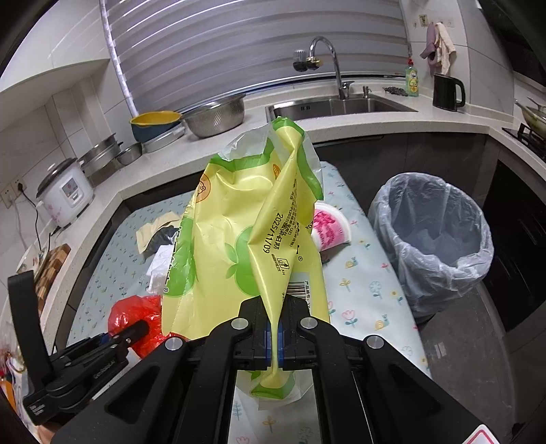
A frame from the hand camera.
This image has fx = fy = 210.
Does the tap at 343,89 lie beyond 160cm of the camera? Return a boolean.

False

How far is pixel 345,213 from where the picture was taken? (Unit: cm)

35.5cm

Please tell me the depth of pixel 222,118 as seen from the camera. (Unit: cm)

65.9cm

